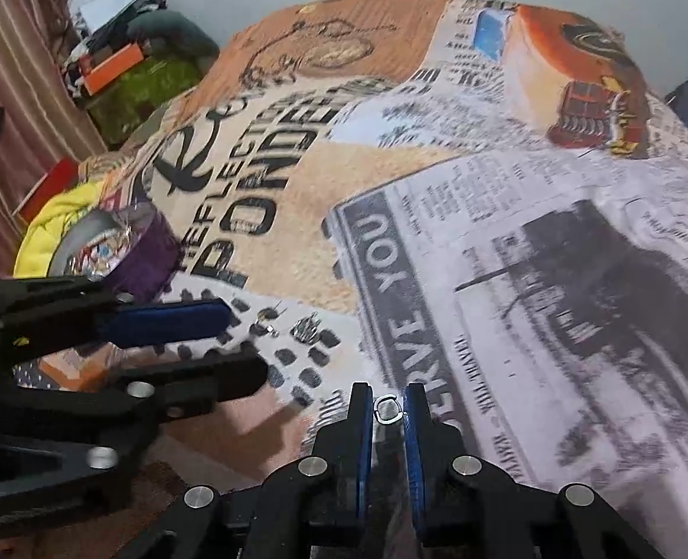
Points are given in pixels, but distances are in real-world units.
What's the distance between the spot at [235, 448] and the spot at [352, 34]?
about 66.2 centimetres

ok so the spot at [352, 34] and the spot at [113, 362], which one is further away from the camera in this shot
the spot at [352, 34]

What depth would a depth sensor at the camera report for the spot at [235, 448]?
about 13.9 centimetres

